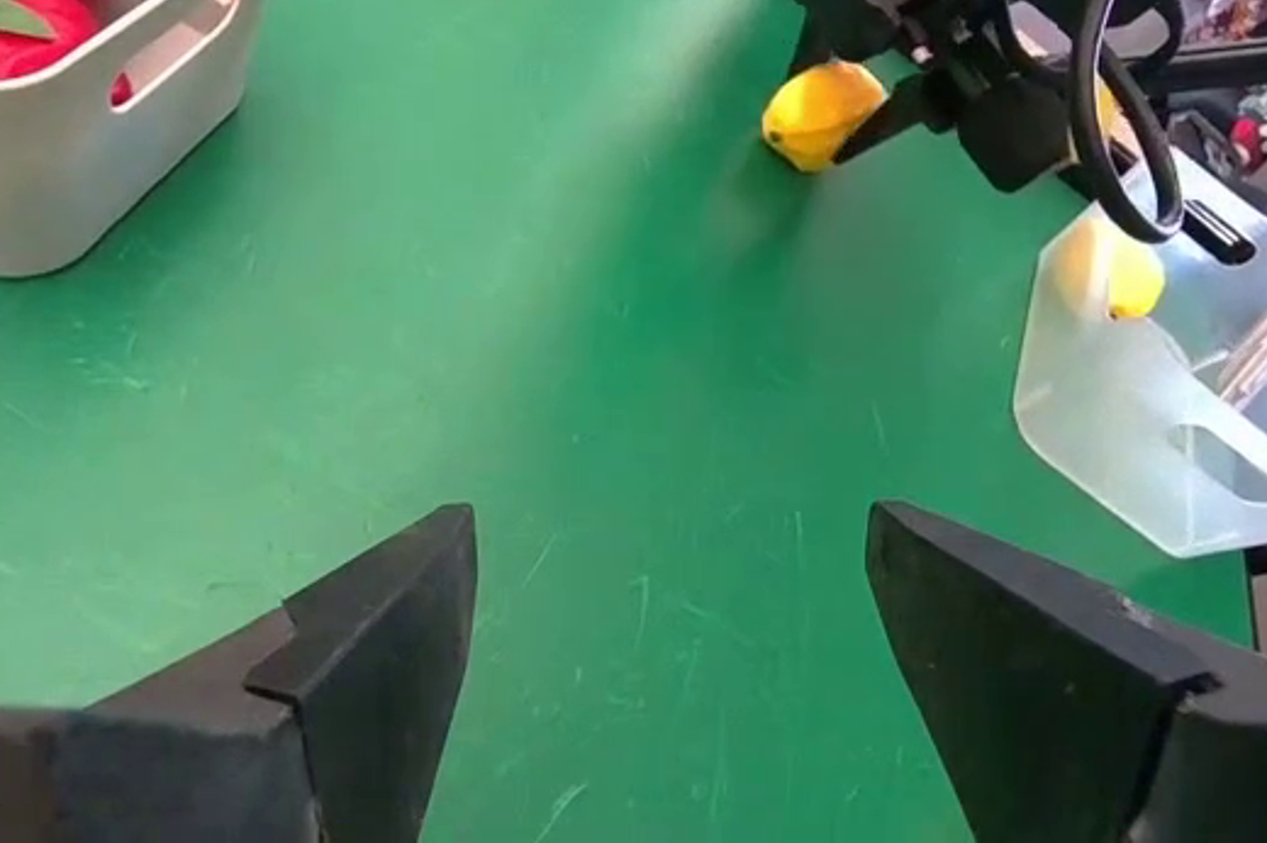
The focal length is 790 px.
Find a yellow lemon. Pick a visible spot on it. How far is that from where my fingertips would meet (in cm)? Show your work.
Where the fingertips would meet: at (669, 551), depth ≈ 11.0 cm
Yellow lemon: at (829, 98), depth ≈ 38.9 cm
Ahead = object depth - fingertip depth = 38.9 - 11.0 = 27.9 cm
Right of the fingertips ≈ 10.5 cm
Down from the fingertips ≈ -17.4 cm
Straight-line distance = √(ahead² + right² + down²) = √(27.9² + 10.5² + (-17.4)²) = 34.5 cm
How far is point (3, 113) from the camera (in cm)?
16.6
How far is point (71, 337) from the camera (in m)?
0.223
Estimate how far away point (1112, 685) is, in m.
0.063
